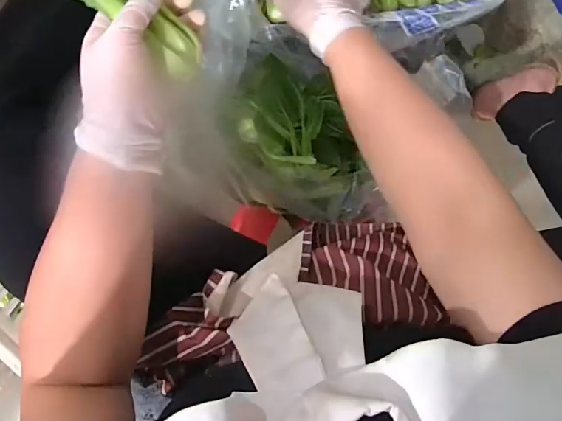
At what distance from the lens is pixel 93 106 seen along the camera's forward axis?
0.941 feet

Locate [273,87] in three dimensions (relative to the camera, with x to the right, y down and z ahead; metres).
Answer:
(-0.008, -0.139, 0.501)

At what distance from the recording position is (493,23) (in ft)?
2.188

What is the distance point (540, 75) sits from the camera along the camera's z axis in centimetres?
63.4

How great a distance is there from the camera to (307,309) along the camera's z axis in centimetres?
33.5

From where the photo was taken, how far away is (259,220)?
0.708 meters

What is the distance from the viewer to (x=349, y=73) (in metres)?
0.401

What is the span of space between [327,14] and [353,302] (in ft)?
0.888

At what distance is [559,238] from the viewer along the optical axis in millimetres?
535

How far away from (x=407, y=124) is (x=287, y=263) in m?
0.169

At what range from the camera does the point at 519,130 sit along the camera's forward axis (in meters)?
0.608

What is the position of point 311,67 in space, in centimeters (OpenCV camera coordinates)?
(3.6, -17.0, 52.2)

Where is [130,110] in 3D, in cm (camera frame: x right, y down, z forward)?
(-10.2, -6.5, 29.0)

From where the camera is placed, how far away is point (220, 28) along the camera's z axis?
35.5cm
